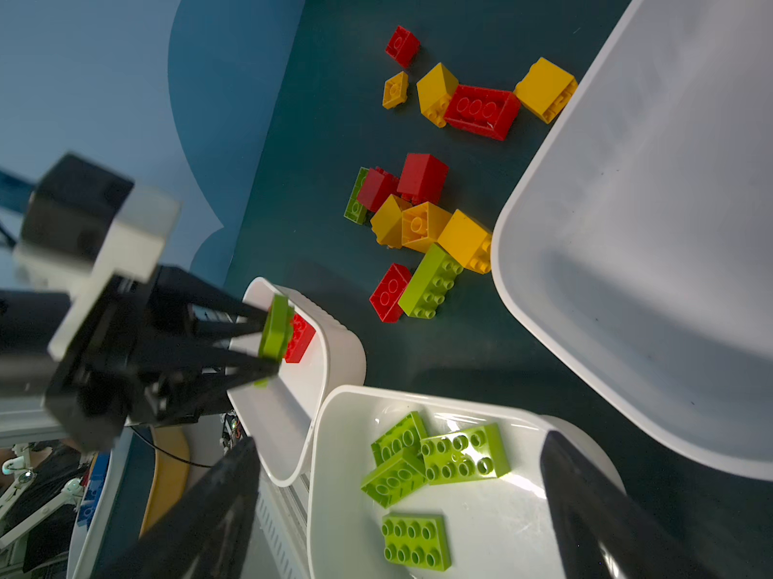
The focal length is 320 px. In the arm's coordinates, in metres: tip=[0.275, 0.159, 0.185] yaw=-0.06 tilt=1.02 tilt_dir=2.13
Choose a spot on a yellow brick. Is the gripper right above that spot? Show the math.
Yellow brick: pixel (465, 236)
Spot straight below the gripper: (571, 406)
Error right in the picture ≈ -0.051 m
Error up in the picture ≈ 0.119 m
Picture right, in the arm's axes = (cos(yaw), sin(yaw)) = (cos(-0.06), sin(-0.06)) = (0.998, -0.060)
Picture up, in the arm's axes = (-sin(yaw), cos(yaw)) = (0.060, 0.998)
Move = error right * picture right + error up * picture up = -0.051 * (0.998, -0.060) + 0.119 * (0.060, 0.998) = (-0.044, 0.122) m
Goal = tip + move = (0.275, 0.159) + (-0.044, 0.122) = (0.231, 0.281) m
Distance to move = sqrt((-0.044)^2 + 0.122^2) = 0.130 m
Lined up (within 0.02 m)? 0.130 >= 0.02, so no
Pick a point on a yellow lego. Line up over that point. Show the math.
Yellow lego: pixel (546, 89)
Spot straight below the gripper: (571, 406)
Error right in the picture ≈ 0.021 m (measured parallel to the ground, though from here the point appears left of the landing spot)
Error up in the picture ≈ 0.218 m
Picture right, in the arm's axes = (cos(yaw), sin(yaw)) = (cos(-0.06), sin(-0.06)) = (0.998, -0.060)
Picture up, in the arm's axes = (-sin(yaw), cos(yaw)) = (0.060, 0.998)
Move = error right * picture right + error up * picture up = 0.021 * (0.998, -0.060) + 0.218 * (0.060, 0.998) = (0.034, 0.216) m
Goal = tip + move = (0.275, 0.159) + (0.034, 0.216) = (0.309, 0.375) m
Distance to move = sqrt(0.034^2 + 0.216^2) = 0.219 m
Lined up to begin with (within 0.02 m)? 0.219 >= 0.02, so no
